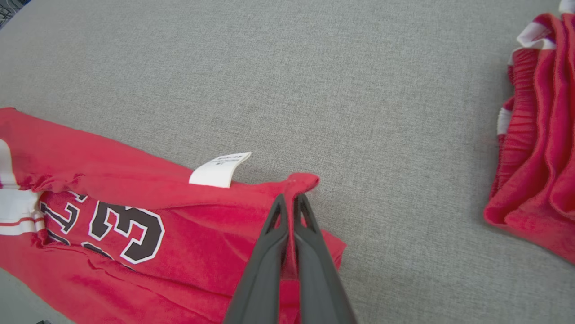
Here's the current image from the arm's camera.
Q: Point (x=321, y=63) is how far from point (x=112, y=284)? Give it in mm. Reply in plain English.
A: Close to 251 mm.
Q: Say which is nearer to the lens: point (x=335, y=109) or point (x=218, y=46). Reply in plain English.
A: The nearer one is point (x=335, y=109).
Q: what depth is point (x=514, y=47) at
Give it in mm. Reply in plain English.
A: Approximately 172 mm.
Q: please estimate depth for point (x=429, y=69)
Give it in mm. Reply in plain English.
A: Maybe 176 mm.
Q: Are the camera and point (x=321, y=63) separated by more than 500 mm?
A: No.
